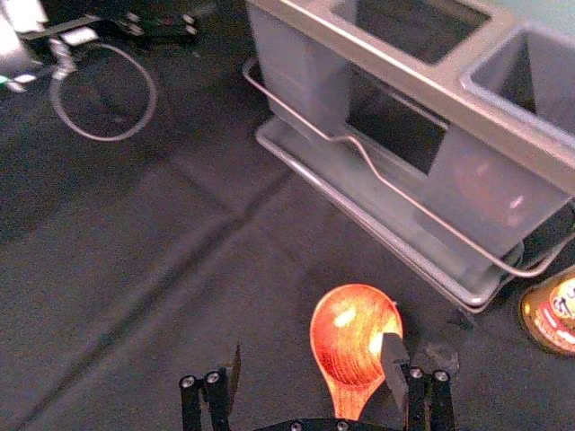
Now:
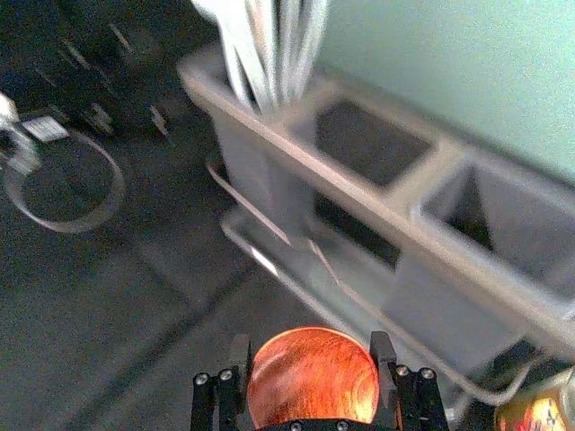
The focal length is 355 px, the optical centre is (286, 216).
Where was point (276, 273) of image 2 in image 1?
[310, 179]
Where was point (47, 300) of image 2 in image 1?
[97, 207]
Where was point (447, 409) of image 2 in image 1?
[474, 300]
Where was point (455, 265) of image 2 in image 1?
[505, 129]
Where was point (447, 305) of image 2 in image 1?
[489, 185]
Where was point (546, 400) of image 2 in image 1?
out of view
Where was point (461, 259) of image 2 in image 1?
[512, 123]
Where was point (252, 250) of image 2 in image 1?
[288, 157]
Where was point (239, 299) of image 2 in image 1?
[276, 204]
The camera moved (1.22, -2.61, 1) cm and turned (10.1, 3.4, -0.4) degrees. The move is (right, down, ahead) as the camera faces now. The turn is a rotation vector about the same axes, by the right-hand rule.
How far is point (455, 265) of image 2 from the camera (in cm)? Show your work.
Same point in image 1: (505, 129)
Lens distortion: small
With the camera's turn undone = (505, 129) rotated by (-10.1, -3.4, 0.4) degrees = (472, 196)
Disparity in y = 196 - 265 = -69 px
Pixels from centre = 196 - 216 = -20 px
Depth = (focal length × move down - pixels from centre × move ahead) / disparity = (355 × (-2.61) - (-20) × 1) / (-69) = (-926.55 - (-20)) / (-69) = -906.55 / (-69) = 13.1 cm
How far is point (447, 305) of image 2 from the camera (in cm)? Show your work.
Same point in image 1: (489, 185)
Lens distortion: small
With the camera's turn undone = (489, 185) rotated by (-10.1, -3.4, 0.4) degrees = (462, 249)
Disparity in y = 249 - 305 = -56 px
Pixels from centre = 249 - 216 = 33 px
Depth = (focal length × move down - pixels from centre × move ahead) / disparity = (355 × (-2.61) - 33 × 1) / (-56) = (-926.55 - 33) / (-56) = -959.55 / (-56) = 17.1 cm
